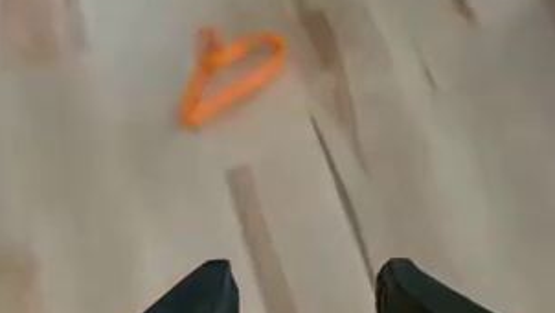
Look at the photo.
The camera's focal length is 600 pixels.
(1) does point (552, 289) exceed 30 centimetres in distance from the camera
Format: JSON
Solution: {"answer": false}
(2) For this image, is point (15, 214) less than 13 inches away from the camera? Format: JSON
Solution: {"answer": true}
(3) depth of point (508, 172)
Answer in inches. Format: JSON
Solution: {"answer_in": 10.0}
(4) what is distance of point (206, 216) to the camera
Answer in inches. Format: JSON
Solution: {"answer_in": 10.0}
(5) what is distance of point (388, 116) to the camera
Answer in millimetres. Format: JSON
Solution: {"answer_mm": 265}
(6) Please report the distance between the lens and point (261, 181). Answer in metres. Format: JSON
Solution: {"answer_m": 0.258}
